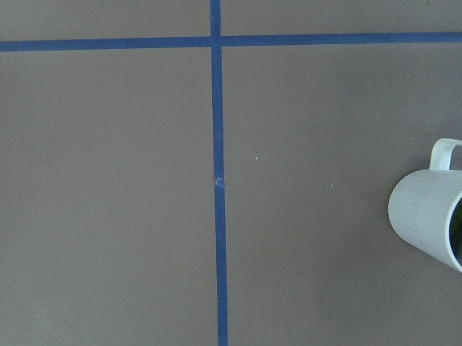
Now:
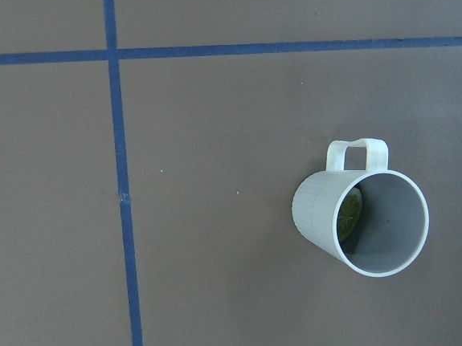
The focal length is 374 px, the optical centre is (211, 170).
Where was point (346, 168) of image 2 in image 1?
[452, 168]
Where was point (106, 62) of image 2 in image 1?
[209, 48]
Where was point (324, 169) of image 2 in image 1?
[427, 168]
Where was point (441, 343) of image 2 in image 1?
out of view
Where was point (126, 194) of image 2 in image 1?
[221, 178]
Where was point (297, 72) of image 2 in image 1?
[404, 64]
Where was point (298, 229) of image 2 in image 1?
[393, 227]
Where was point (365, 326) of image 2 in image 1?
[456, 335]
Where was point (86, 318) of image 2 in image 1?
[176, 293]
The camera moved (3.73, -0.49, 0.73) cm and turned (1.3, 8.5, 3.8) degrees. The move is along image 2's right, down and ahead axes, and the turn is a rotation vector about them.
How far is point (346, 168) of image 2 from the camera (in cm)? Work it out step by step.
Match in image 1: (452, 168)
Lens distortion: small
Without the rotation = (452, 168) rotated by (-1.3, -8.5, -3.8) degrees = (379, 163)
Disparity in x = 379 - 346 = 33 px
Pixels from centre = 379 - 211 = 168 px
Depth = (focal length * move right - pixels from centre * move ahead) / disparity = (374 * 3.73 - 168 * 0.73) / 33 = (1395.02 - 122.64) / 33 = 1272.38 / 33 = 38.6 cm
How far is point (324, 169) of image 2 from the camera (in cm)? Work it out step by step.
Match in image 1: (427, 168)
Lens distortion: small
Without the rotation = (427, 168) rotated by (-1.3, -8.5, -3.8) degrees = (358, 165)
Disparity in x = 358 - 324 = 34 px
Pixels from centre = 358 - 211 = 147 px
Depth = (focal length * move right - pixels from centre * move ahead) / disparity = (374 * 3.73 - 147 * 0.73) / 34 = (1395.02 - 107.31) / 34 = 1287.71 / 34 = 37.9 cm
